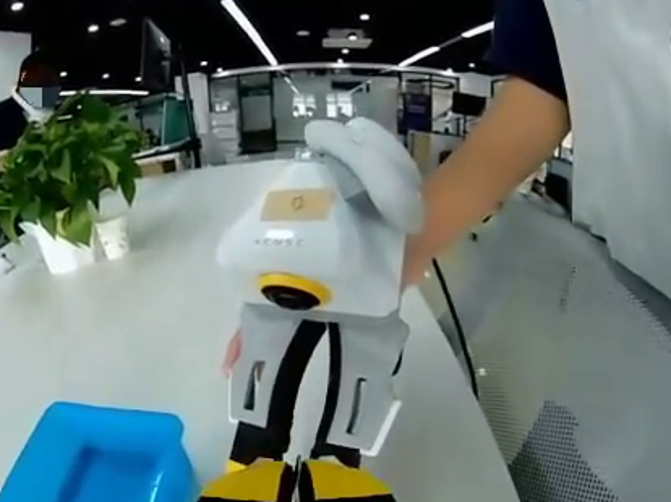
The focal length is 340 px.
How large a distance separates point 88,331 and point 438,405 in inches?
16.35

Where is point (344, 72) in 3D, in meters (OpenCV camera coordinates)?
(0.233, -3.046, 5.232)

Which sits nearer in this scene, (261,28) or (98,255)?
(98,255)

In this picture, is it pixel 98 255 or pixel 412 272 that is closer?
pixel 412 272

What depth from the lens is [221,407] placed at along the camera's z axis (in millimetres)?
254

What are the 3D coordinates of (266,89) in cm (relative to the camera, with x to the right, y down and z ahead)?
(-104.0, -271.5, 515.6)

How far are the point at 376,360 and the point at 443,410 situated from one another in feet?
0.49

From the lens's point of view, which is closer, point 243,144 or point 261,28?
point 261,28

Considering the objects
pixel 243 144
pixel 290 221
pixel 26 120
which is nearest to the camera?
pixel 290 221

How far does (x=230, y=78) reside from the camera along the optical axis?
5.01m

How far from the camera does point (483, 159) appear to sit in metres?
0.20

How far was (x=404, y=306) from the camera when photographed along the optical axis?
408 mm

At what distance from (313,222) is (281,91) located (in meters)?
5.82

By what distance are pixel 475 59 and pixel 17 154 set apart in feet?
20.62

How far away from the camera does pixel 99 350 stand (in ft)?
1.02

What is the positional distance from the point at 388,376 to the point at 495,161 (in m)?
0.15

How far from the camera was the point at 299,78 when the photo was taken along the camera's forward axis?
17.038 feet

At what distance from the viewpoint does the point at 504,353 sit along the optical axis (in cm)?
29.7

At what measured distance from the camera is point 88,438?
0.18 metres

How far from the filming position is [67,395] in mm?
240

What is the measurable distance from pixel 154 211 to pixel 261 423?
891 mm

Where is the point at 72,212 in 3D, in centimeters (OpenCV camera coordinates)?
(-43.0, -8.4, 44.4)

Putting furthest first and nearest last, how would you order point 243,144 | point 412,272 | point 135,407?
point 243,144
point 135,407
point 412,272
